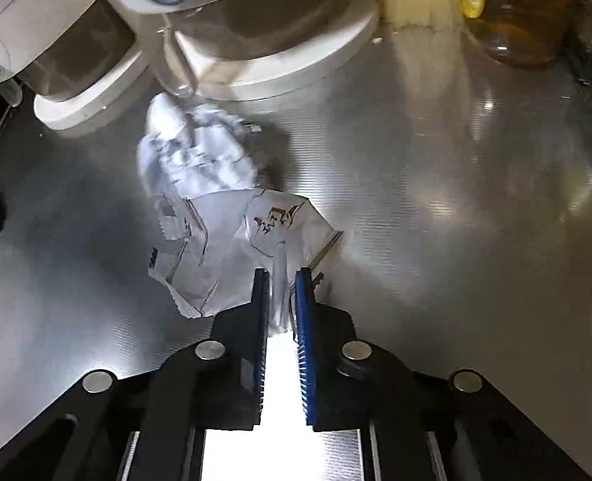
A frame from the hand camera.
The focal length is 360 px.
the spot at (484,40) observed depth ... 15.9 cm
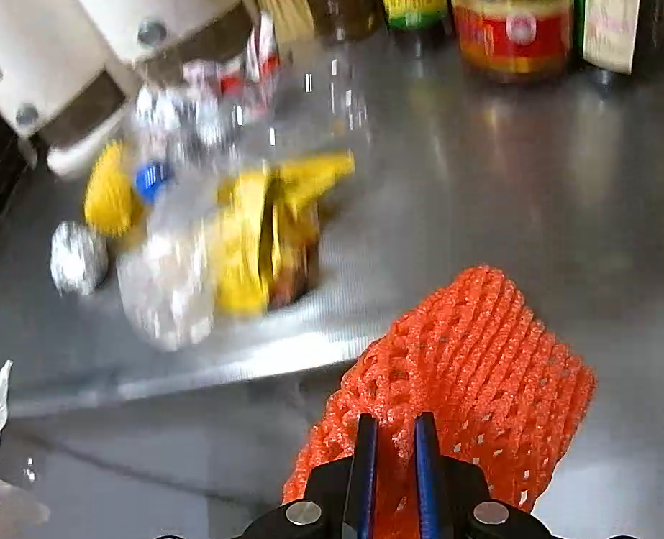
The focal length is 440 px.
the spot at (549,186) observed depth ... 22.1 cm
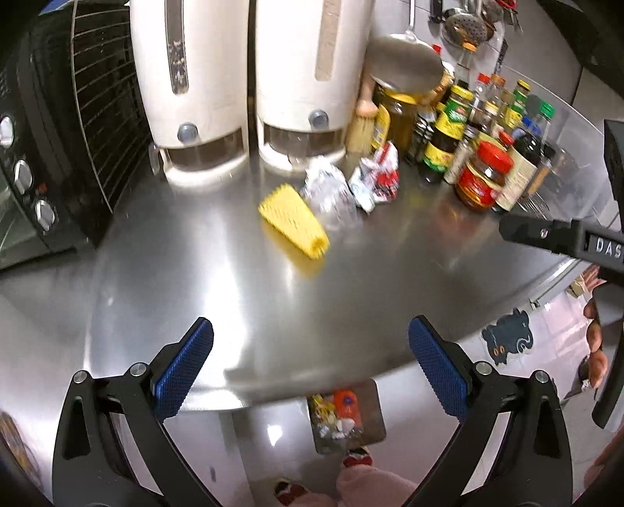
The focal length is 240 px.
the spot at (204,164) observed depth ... 32.0 cm
